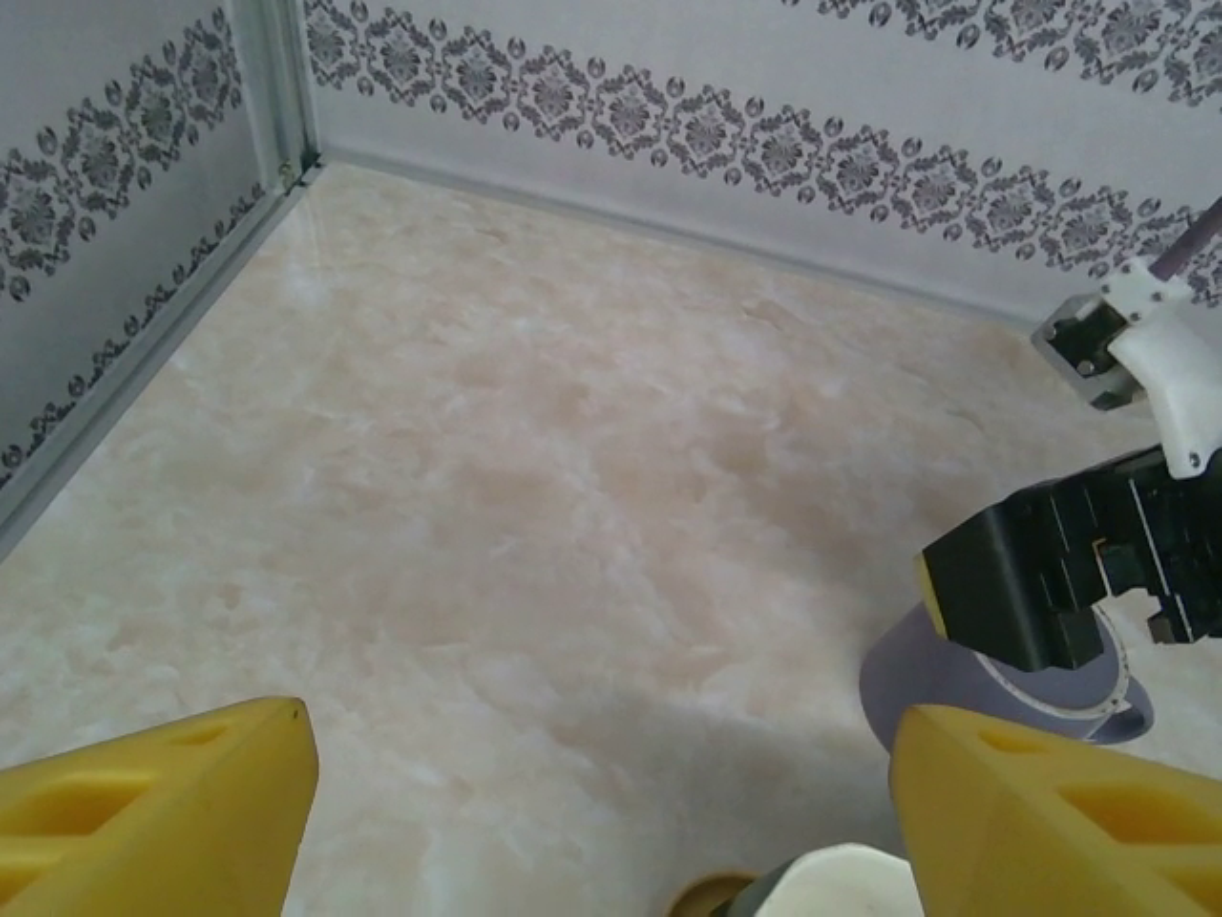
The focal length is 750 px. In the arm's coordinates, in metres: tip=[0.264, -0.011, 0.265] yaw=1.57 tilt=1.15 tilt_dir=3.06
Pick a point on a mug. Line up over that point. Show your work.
Mug: pixel (1096, 702)
Spot straight below the gripper: below the picture
Error right in the picture ≈ 0.216 m
Error up in the picture ≈ 0.078 m
Picture right, in the arm's axes = (cos(yaw), sin(yaw)) = (cos(1.57), sin(1.57)) = (0.001, 1.000)
Picture up, in the arm's axes = (-sin(yaw), cos(yaw)) = (-1.000, 0.001)
Move = error right × picture right + error up × picture up = 0.216 × (0.001, 1.000) + 0.078 × (-1.000, 0.001) = (-0.078, 0.216) m
Goal = tip + move = (0.264, -0.011) + (-0.078, 0.216) = (0.186, 0.205) m
Length of the move = √((-0.078)² + 0.216²) = 0.230 m
Lined up already (within 0.02 m)? 0.230 ≥ 0.02, so no
